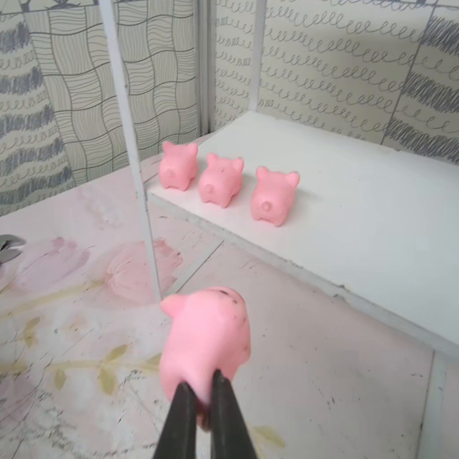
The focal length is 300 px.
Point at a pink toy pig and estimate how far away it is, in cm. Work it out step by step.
Pixel: (272, 198)
Edges: (268, 221), (278, 172)
Apparent size = √((278 - 268)² + (221 - 172)²) = 50 px
Actual size ≈ 3.7 cm
Distance = focal length × actual size / apparent size = 300 × 3.7 / 50 = 22.2 cm
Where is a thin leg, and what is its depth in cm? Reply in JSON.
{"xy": [432, 418], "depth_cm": 27.7}
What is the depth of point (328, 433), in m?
0.271
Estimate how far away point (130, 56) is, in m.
0.559
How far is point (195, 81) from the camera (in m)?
0.680
